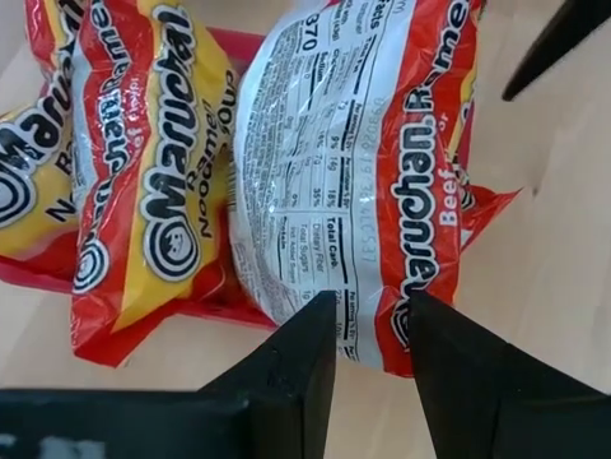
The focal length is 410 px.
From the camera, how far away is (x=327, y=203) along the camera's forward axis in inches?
4.29

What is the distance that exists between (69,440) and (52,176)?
0.14 meters

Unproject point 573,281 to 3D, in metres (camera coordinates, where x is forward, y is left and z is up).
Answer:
(0.219, -0.150, -0.029)

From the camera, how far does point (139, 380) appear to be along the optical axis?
213 mm

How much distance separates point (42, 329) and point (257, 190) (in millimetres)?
168

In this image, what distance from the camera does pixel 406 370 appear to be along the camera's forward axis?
0.10 m

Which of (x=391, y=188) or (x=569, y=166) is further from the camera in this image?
(x=569, y=166)

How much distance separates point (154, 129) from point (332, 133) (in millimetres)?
61

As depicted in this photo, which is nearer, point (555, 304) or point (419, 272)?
point (419, 272)

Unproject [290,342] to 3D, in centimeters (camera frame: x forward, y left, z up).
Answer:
(7.4, 0.2, -2.0)

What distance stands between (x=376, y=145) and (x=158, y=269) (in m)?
0.07

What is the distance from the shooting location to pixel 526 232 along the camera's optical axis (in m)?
0.23

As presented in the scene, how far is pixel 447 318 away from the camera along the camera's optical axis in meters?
0.09

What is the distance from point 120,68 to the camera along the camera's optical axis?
14.6cm

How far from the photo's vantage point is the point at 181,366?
214 millimetres

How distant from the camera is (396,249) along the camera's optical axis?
103 millimetres

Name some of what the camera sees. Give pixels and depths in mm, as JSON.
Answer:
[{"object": "red packet", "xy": [354, 166], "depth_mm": 106}]

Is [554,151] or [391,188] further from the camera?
[554,151]
